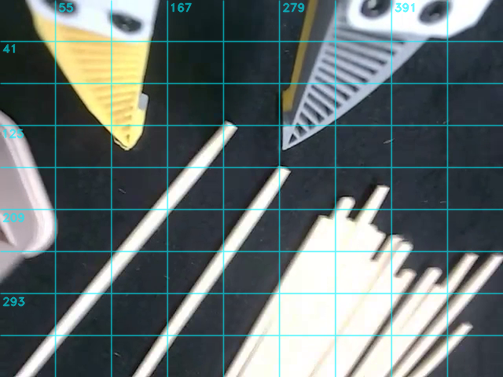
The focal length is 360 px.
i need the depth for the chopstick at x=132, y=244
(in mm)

about 174 mm

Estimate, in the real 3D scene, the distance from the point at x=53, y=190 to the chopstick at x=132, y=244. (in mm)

about 43 mm

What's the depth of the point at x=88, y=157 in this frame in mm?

about 159 mm

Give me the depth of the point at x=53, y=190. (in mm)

about 163 mm

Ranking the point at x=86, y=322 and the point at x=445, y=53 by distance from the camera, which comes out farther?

the point at x=86, y=322

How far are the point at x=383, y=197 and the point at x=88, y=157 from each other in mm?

about 138 mm

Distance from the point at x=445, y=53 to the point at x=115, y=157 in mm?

about 151 mm

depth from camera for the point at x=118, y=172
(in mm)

about 162 mm

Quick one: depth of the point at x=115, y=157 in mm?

about 160 mm

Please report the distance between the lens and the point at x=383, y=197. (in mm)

about 175 mm

